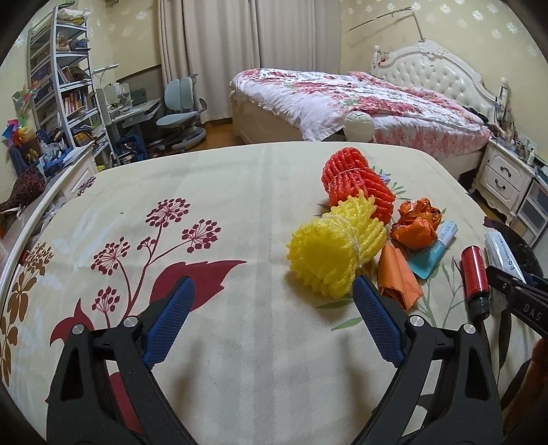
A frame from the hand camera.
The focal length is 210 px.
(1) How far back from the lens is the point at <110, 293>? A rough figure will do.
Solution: approximately 6in
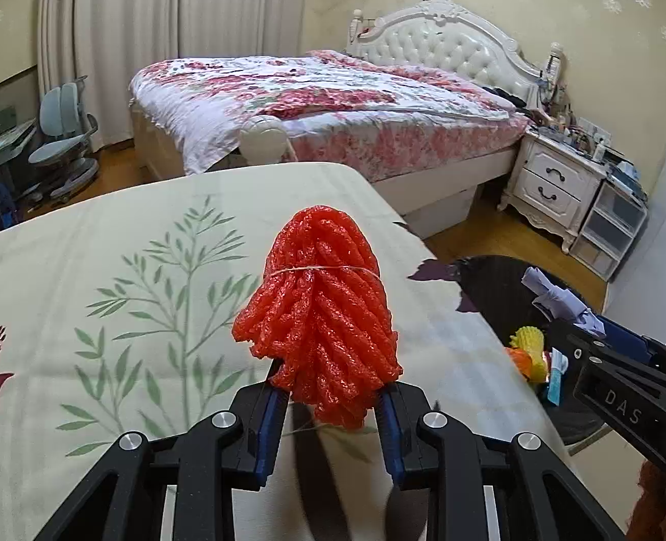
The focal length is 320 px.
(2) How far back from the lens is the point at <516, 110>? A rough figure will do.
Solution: approximately 58in
